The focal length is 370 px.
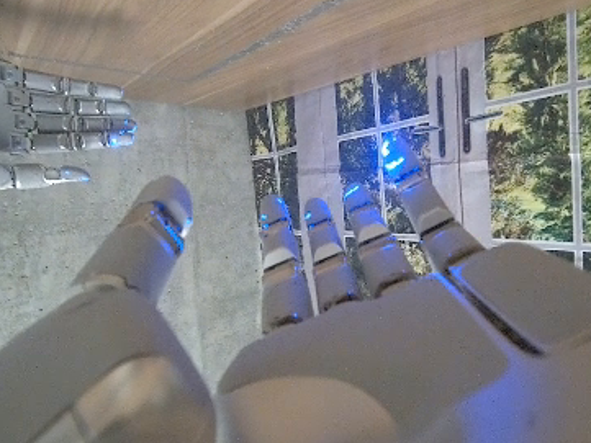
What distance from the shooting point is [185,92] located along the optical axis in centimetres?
83.3

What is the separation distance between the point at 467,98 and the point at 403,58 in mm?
130

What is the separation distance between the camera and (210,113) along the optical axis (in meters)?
1.009

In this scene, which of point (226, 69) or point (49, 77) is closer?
point (49, 77)

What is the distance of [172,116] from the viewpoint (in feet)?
3.108

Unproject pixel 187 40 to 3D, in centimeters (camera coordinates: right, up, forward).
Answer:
(-14.9, 23.5, 52.6)

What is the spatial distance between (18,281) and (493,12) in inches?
36.99

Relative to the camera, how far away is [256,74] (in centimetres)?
69.8

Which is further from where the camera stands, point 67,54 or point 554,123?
point 67,54

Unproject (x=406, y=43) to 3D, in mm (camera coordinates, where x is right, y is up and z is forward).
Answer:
(173, 253, 545)

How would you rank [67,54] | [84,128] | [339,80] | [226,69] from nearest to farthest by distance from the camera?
[84,128] < [67,54] < [226,69] < [339,80]

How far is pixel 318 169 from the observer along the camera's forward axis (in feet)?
2.787

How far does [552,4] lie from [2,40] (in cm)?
71.0

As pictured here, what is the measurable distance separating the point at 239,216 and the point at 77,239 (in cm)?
39.5

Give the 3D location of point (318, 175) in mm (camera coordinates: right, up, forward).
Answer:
(58, 99, 852)

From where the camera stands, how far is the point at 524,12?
436mm

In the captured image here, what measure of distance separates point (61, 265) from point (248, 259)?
1.482 feet

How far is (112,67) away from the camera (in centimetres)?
64.4

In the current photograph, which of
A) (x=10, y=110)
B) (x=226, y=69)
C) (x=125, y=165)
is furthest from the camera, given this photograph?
(x=125, y=165)

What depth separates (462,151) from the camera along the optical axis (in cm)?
56.6

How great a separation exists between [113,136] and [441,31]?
0.445 m

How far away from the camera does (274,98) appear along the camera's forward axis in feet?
2.961

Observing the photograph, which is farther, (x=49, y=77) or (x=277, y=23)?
(x=277, y=23)
